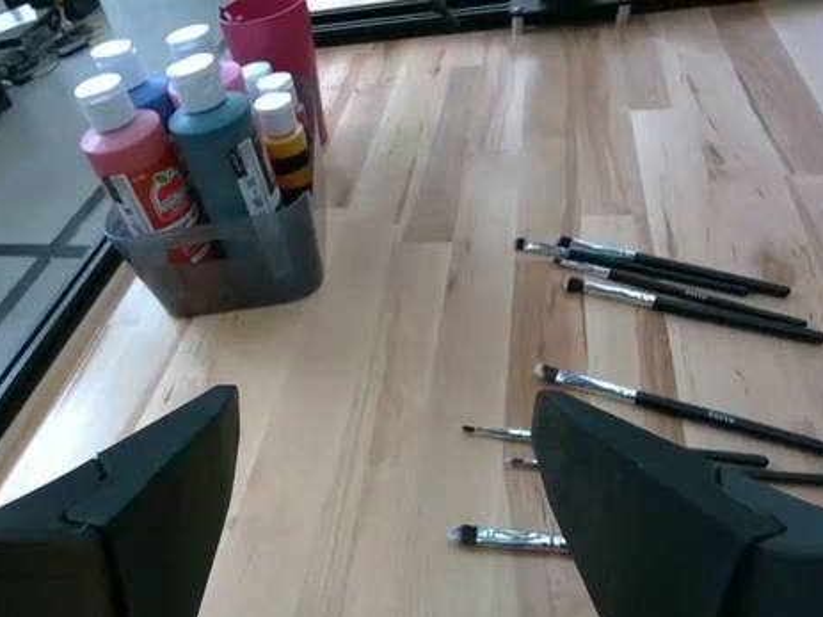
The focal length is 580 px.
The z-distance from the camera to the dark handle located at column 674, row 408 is 295 mm.
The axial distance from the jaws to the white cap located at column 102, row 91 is 246 mm.
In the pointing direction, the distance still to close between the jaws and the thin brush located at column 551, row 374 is 202 mm.
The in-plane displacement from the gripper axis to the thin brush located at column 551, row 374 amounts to 112 mm right and 82 mm down.
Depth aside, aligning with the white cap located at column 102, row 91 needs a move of 141 mm left and 69 mm up.
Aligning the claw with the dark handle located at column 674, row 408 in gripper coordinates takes 164 mm right and 85 mm down.
